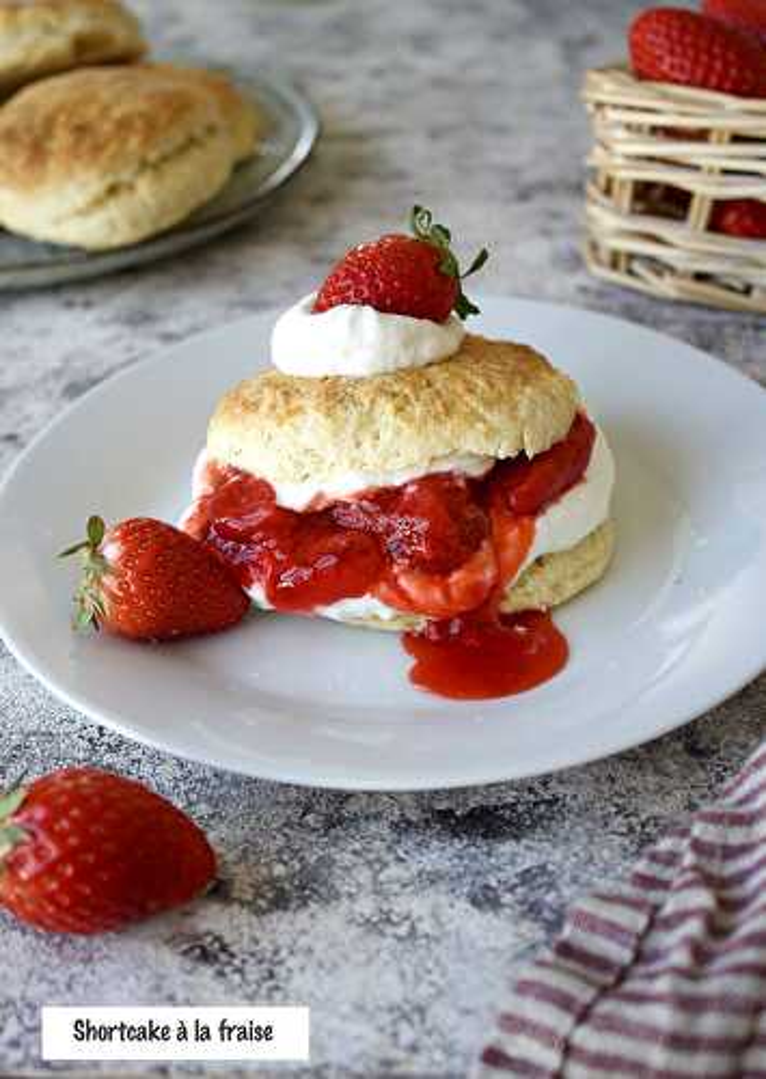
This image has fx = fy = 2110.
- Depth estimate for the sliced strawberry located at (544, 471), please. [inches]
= 18
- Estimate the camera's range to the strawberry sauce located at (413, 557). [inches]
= 17
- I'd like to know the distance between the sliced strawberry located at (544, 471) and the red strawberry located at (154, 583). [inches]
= 3
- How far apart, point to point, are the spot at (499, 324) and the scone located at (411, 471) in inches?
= 4
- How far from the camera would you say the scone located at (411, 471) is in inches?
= 18
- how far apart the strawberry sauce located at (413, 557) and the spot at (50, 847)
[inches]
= 4
